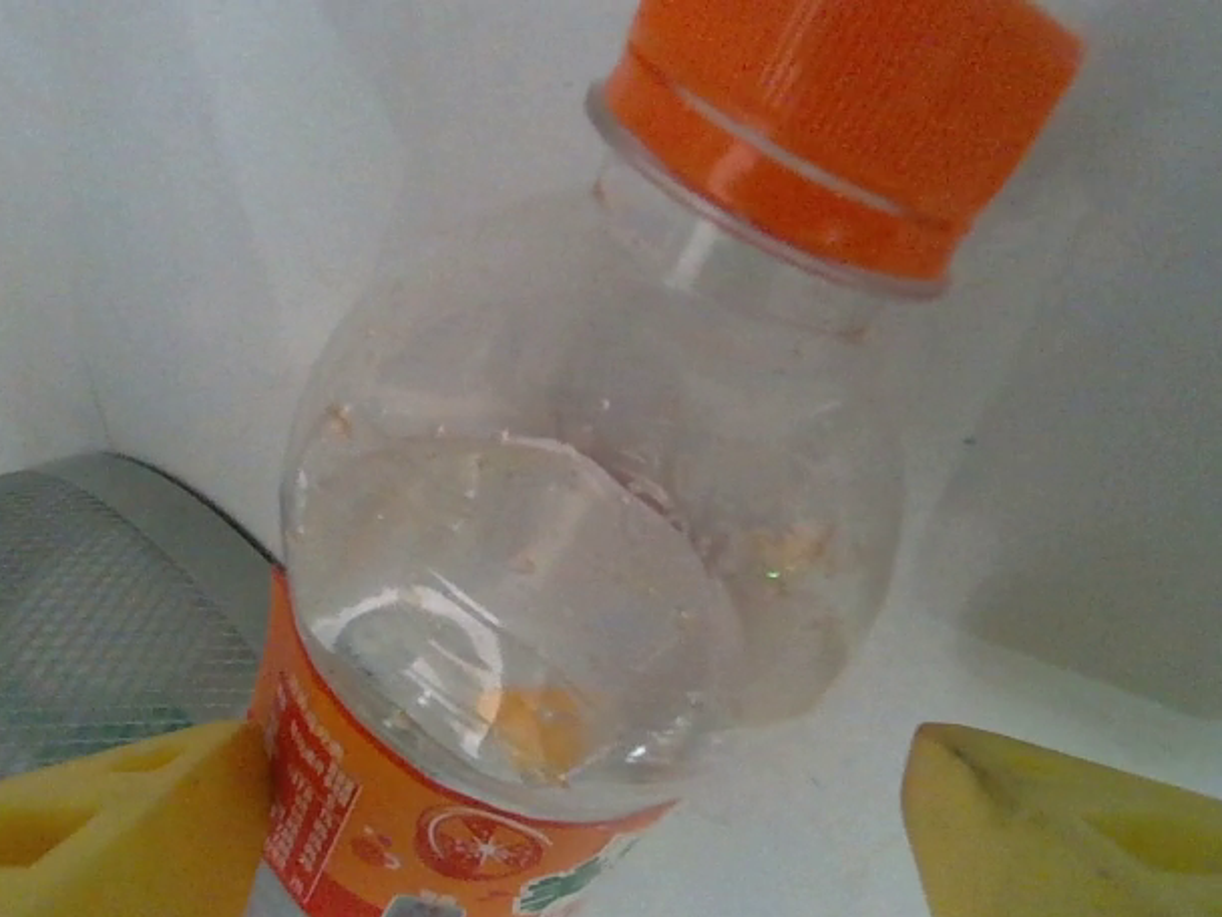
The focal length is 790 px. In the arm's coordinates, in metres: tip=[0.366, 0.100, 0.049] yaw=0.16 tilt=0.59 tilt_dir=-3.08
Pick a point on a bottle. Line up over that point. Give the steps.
Bottle: at (537, 634)
Going straight down, the gripper lands at: (592, 765)
Offset right in the image ≈ 0.002 m
Offset up in the image ≈ 0.027 m
Image right, in the arm's axes = (cos(yaw), sin(yaw)) = (cos(0.16), sin(0.16)) = (0.987, 0.159)
Image up, in the arm's axes = (-sin(yaw), cos(yaw)) = (-0.159, 0.987)
Move = offset right × image right + offset up × image up = 0.002 × (0.987, 0.159) + 0.027 × (-0.159, 0.987) = (-0.002, 0.027) m
Goal = tip + move = (0.366, 0.100) + (-0.002, 0.027) = (0.364, 0.127) m
Length of the move = √((-0.002)² + 0.027²) = 0.027 m
Lined up before the move (within 0.02 m)? 0.027 ≥ 0.02, so no
